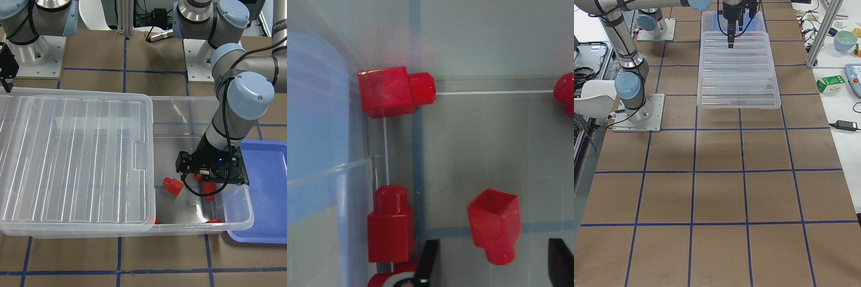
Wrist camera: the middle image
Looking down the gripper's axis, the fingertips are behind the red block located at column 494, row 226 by 0.06 m.
